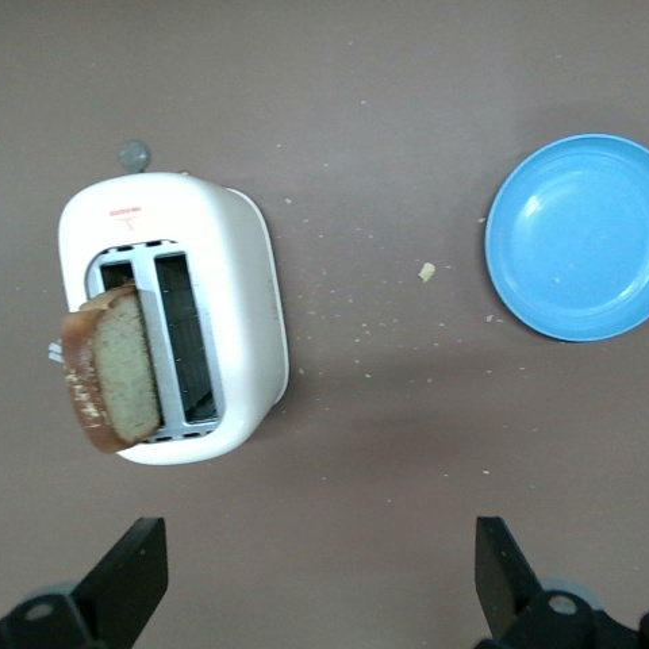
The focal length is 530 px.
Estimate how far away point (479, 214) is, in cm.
52.9
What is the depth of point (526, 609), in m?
0.105
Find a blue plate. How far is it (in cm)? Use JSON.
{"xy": [587, 239], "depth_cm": 52.2}
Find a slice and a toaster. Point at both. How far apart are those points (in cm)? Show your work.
Slice: pixel (106, 358), depth ≈ 33.8 cm
Toaster: pixel (181, 235), depth ≈ 37.8 cm
Gap in the image plane ≈ 9.4 cm
Depth gap = 37.8 - 33.8 = 4.0 cm
Total distance = √(gap in the image plane² + depth gap²) = √(9.4² + 4.0²) = 10.2 cm
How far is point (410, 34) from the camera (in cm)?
50.6
